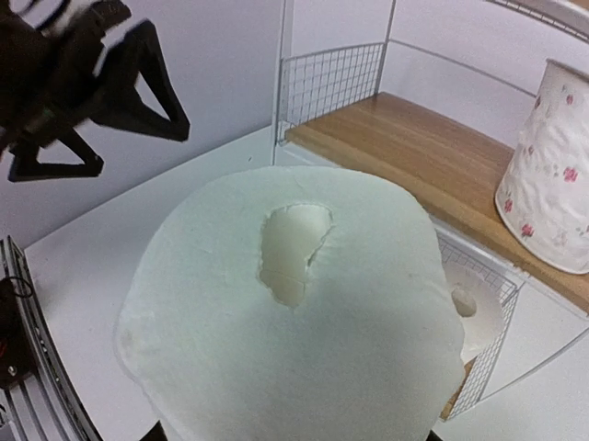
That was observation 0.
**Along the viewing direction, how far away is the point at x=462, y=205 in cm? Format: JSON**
{"value_cm": 21.0}

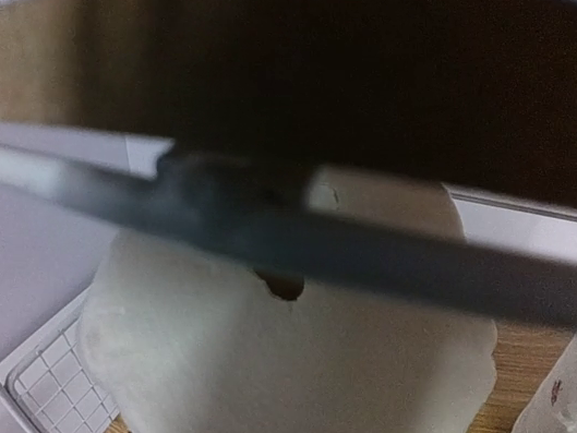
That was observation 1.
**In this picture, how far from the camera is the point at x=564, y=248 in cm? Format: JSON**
{"value_cm": 41.9}

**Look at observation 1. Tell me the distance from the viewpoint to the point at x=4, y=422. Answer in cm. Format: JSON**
{"value_cm": 33.8}

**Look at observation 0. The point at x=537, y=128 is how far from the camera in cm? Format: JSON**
{"value_cm": 15.5}

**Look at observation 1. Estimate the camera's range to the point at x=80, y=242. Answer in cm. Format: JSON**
{"value_cm": 56.6}

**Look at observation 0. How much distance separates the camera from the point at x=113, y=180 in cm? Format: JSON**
{"value_cm": 56.9}

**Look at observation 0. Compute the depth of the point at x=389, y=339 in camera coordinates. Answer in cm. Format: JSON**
{"value_cm": 6.5}

